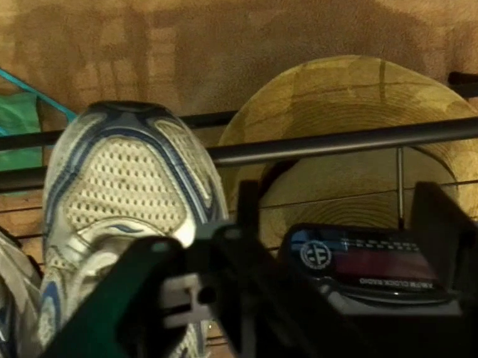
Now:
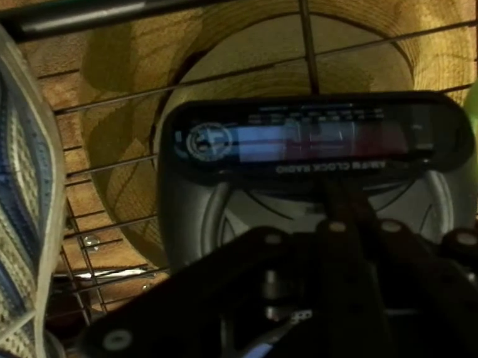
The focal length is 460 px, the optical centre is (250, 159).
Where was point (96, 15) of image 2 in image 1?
[266, 156]
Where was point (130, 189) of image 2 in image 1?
hidden
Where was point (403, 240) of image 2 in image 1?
on the gripper
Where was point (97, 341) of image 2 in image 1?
on the gripper
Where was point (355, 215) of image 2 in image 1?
on the gripper
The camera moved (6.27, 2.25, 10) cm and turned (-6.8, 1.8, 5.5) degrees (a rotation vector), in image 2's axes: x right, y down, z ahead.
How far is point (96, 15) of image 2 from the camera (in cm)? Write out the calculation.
Match in image 1: (266, 156)
Lens distortion: small
Corrected for the turn = (266, 156) rotated by (6.8, -1.8, -5.5) degrees = (249, 100)
Disparity in x = 249 - 96 = 153 px
Pixels from centre = 249 - 250 = -1 px
Depth = (focal length * move right - pixels from centre * move ahead) / disparity = (460 * 6.27 - (-1) * 10) / 153 = (2884.2 - (-10)) / 153 = 2894.2 / 153 = 18.9 cm
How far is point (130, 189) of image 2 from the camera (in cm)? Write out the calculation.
Match in image 1: hidden, so can't triangulate
Depth by eye: about 34.1 cm
